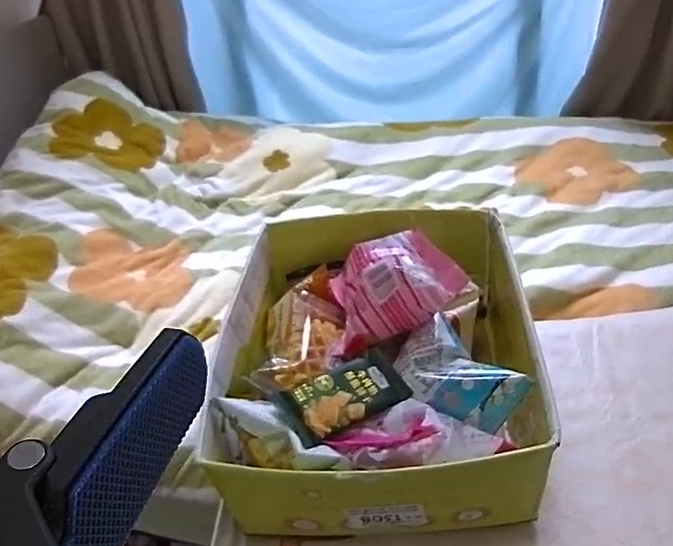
(1) the depth at the point at (323,127)? Report lengths in metres.
Solution: 1.41 meters
(2) Let me check the distance from the point at (90,84) to the point at (557,55). Report lengths in metres.
Solution: 1.38 meters
(3) Who's closer to the camera, the point at (634,477) or the point at (90,84)?
Solution: the point at (634,477)
